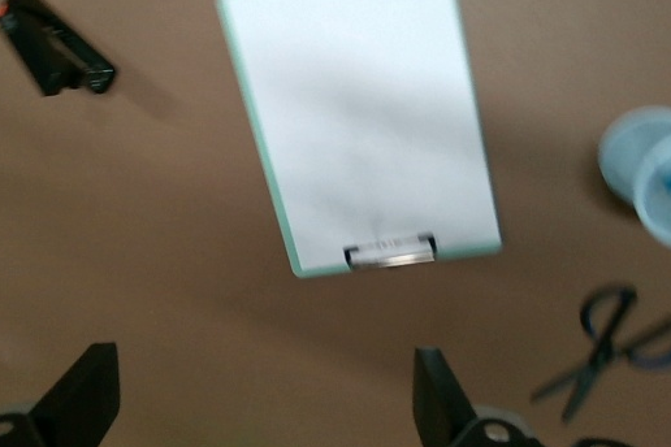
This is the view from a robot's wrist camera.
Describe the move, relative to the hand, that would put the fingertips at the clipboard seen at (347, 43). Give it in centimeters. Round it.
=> Right 6 cm, up 15 cm, forward 34 cm
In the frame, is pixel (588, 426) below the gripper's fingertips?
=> Yes
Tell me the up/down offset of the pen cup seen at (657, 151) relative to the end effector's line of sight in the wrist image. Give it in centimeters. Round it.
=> Up 5 cm
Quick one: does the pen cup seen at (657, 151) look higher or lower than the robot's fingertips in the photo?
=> Higher
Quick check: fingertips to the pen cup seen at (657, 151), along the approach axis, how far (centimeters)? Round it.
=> About 20 cm
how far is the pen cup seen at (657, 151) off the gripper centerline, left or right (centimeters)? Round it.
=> Right 27 cm
